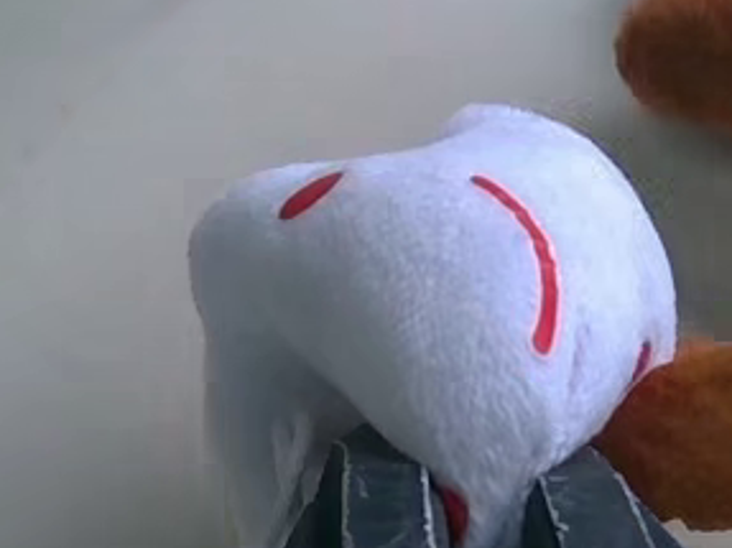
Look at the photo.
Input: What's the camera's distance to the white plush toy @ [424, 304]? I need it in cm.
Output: 7.9 centimeters
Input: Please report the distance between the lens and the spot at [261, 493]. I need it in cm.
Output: 10.2 centimeters
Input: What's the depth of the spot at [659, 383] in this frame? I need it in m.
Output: 0.095 meters
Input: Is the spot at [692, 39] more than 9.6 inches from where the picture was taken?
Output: no
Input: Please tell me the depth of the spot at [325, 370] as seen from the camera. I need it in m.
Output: 0.087 meters
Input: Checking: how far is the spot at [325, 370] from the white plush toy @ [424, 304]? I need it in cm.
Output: 1.3 centimeters
